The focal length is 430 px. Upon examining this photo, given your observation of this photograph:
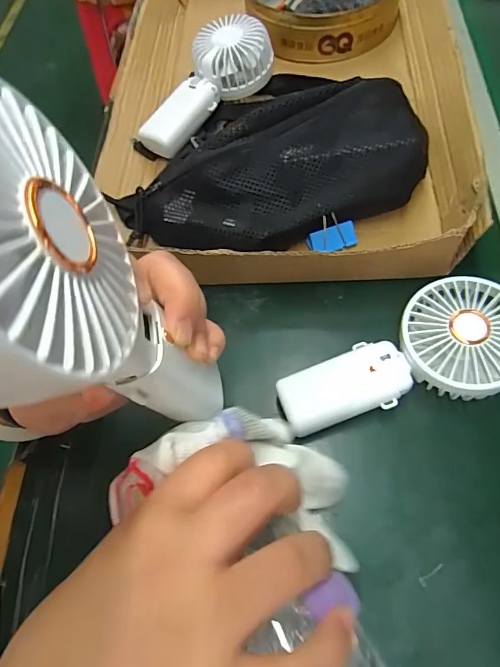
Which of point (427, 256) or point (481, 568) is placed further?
point (427, 256)

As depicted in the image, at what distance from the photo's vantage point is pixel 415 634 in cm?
24.7

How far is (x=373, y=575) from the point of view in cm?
26.0

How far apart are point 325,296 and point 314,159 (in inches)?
4.69

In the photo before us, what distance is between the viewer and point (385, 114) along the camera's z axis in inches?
14.94

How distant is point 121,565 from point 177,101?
0.439 metres

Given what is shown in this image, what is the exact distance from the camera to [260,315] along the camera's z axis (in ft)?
1.224

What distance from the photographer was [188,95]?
45.4cm

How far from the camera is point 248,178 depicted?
370mm

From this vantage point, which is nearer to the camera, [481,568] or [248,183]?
[481,568]

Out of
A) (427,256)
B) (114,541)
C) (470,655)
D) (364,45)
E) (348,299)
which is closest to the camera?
(114,541)

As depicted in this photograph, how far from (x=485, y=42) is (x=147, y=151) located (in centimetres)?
54.3

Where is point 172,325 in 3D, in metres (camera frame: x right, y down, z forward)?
(-0.034, -0.003, 0.191)

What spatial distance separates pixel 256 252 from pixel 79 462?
220 millimetres

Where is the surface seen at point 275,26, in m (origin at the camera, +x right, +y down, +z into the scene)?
(0.032, -0.349, 0.498)

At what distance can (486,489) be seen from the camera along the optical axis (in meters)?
0.283

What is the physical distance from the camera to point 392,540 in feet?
0.894

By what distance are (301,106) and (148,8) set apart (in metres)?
0.324

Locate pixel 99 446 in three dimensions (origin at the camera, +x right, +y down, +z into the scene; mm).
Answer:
(-123, 95, 356)

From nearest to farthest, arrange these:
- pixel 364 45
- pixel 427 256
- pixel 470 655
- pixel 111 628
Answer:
pixel 111 628
pixel 470 655
pixel 427 256
pixel 364 45

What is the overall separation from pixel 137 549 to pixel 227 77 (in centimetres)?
46.8

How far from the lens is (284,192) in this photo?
36.6cm

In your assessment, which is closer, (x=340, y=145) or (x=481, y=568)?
(x=481, y=568)
